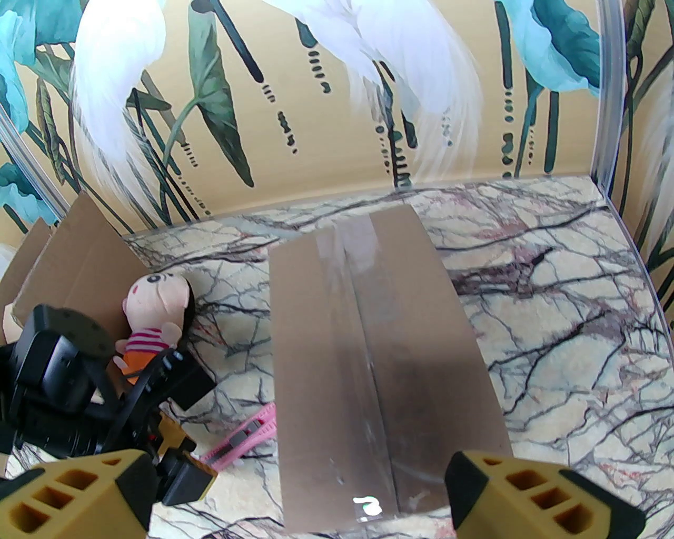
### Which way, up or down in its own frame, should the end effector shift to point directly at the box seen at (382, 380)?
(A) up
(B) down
(B) down

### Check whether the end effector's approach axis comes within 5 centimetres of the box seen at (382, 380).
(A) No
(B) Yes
(A) No

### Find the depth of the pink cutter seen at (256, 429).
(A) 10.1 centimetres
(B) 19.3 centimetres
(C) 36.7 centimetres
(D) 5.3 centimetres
(C) 36.7 centimetres

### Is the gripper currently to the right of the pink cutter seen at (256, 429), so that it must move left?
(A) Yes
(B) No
(A) Yes

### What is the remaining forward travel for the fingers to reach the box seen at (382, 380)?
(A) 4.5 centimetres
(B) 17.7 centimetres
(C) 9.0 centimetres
(C) 9.0 centimetres

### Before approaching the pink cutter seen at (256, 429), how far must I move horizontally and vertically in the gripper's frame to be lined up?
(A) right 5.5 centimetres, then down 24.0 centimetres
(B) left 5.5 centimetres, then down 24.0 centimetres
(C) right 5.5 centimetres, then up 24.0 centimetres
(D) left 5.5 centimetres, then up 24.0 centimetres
(B) left 5.5 centimetres, then down 24.0 centimetres

